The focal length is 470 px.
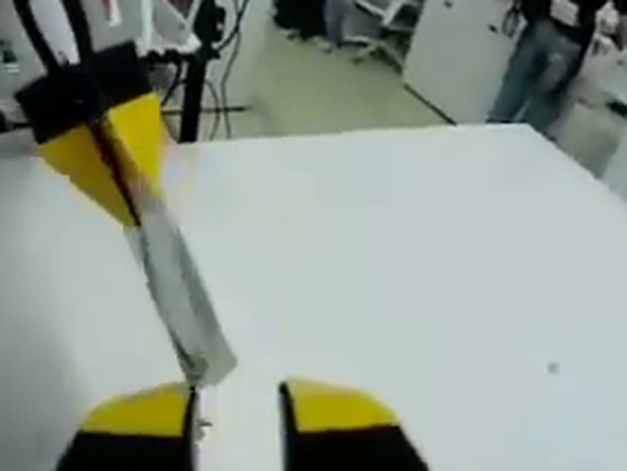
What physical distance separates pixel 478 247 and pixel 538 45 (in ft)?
5.875

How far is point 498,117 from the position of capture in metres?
2.302

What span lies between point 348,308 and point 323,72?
259.4 cm

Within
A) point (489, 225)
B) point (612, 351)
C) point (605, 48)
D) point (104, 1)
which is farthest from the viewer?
point (605, 48)

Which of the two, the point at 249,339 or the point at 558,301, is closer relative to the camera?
the point at 249,339

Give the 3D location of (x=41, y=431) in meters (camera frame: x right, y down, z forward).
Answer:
(-0.190, 0.152, 0.281)

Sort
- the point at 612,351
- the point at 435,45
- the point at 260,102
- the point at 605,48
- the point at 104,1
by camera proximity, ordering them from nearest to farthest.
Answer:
the point at 104,1 < the point at 612,351 < the point at 605,48 < the point at 260,102 < the point at 435,45

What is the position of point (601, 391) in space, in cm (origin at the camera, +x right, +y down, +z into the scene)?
(33.4, 18.7, 44.7)

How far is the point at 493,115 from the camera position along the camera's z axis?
234.8 cm

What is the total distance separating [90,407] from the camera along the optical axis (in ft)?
1.022

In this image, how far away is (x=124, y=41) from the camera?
153 mm

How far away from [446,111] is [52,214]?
262.1 centimetres

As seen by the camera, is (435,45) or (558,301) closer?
(558,301)

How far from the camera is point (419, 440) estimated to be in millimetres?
366

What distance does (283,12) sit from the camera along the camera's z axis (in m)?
3.145

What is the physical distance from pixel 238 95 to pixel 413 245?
1896 mm

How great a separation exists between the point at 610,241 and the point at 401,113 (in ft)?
6.782

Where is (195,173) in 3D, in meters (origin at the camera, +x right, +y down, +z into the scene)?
(-0.145, -0.075, 0.565)

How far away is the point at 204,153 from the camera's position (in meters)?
0.604

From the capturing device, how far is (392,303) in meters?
0.483

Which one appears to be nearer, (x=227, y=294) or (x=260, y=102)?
(x=227, y=294)

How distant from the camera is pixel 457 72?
2574mm

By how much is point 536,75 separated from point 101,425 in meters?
2.351
